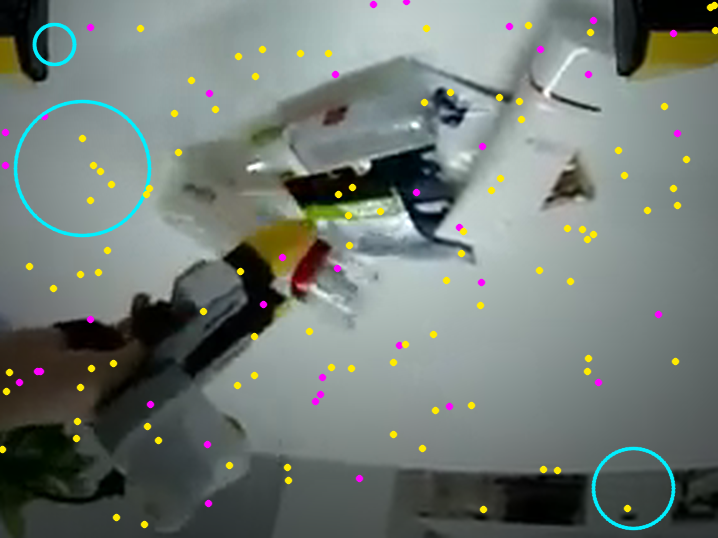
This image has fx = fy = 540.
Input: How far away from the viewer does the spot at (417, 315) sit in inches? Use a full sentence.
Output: The depth at the spot at (417, 315) is 20.7 in.
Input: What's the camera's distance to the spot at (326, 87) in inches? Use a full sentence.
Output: From the viewpoint of this photo, the spot at (326, 87) is 11.8 in away.
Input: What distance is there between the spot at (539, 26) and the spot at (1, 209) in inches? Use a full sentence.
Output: Measured in 3D, the distance from the spot at (539, 26) to the spot at (1, 209) is 20.4 in.
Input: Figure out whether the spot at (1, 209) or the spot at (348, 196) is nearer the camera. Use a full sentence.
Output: Weighing the spot at (348, 196) against the spot at (1, 209) for camera distance, the nearer is the spot at (348, 196).
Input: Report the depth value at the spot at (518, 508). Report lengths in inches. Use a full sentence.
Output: The estimated depth of the spot at (518, 508) from the camera is 124.9 in.
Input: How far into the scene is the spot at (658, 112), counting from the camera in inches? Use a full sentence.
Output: Seen from the camera, the spot at (658, 112) lies at a depth of 10.4 in.
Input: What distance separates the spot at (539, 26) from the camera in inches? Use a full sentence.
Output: From where the picture was taken, the spot at (539, 26) is about 9.5 in away.
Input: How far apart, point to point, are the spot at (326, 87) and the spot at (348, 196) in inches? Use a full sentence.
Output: A straight line from the spot at (326, 87) to the spot at (348, 196) would be 3.8 in long.
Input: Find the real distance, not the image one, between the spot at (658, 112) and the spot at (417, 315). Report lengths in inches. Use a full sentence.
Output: The distance separating the spot at (658, 112) and the spot at (417, 315) is roughly 12.5 in.
